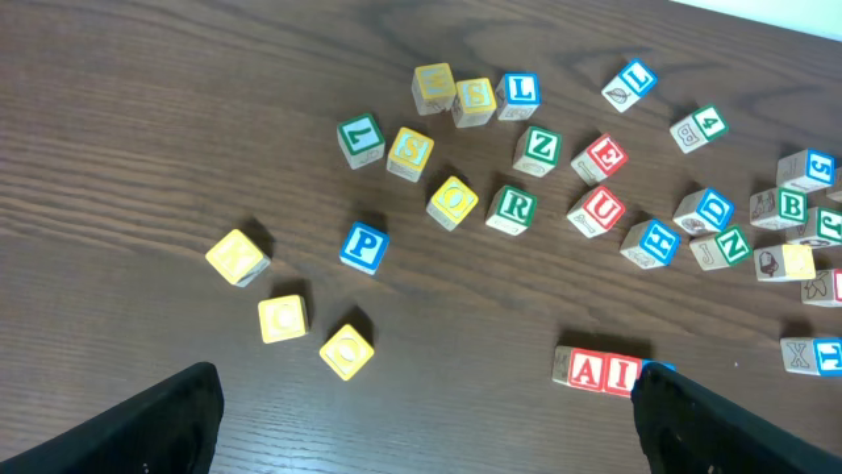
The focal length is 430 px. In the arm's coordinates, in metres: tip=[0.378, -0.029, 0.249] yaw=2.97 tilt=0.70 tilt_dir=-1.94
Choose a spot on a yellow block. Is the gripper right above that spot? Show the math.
Yellow block: at (346, 353)
Spot straight below the gripper: (372, 351)
Offset right in the picture ≈ -0.019 m
Offset up in the picture ≈ -0.002 m
Picture right, in the arm's axes = (cos(yaw), sin(yaw)) = (cos(2.97), sin(2.97)) = (-0.985, 0.171)
Picture up, in the arm's axes = (-sin(yaw), cos(yaw)) = (-0.171, -0.985)
Move = offset right × picture right + offset up × picture up = -0.019 × (-0.985, 0.171) + (-0.002) × (-0.171, -0.985) = (0.019, -0.001) m
Goal = tip + move = (0.378, -0.029) + (0.019, -0.001) = (0.397, -0.030) m
Distance to move = √(0.019² + (-0.001)²) = 0.019 m
Lined up (within 0.02 m)? 0.019 < 0.02, so yes
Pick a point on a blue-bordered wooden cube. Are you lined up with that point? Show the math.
Blue-bordered wooden cube: at (366, 242)
Spot straight below the gripper: (372, 351)
Offset right in the picture ≈ -0.008 m
Offset up in the picture ≈ 0.080 m
Picture right, in the arm's axes = (cos(yaw), sin(yaw)) = (cos(2.97), sin(2.97)) = (-0.985, 0.171)
Picture up, in the arm's axes = (-sin(yaw), cos(yaw)) = (-0.171, -0.985)
Move = offset right × picture right + offset up × picture up = -0.008 × (-0.985, 0.171) + 0.080 × (-0.171, -0.985) = (-0.006, -0.080) m
Goal = tip + move = (0.378, -0.029) + (-0.006, -0.080) = (0.372, -0.109) m
Distance to move = √((-0.006)² + (-0.080)²) = 0.080 m
Lined up (within 0.02 m)? 0.080 ≥ 0.02, so no
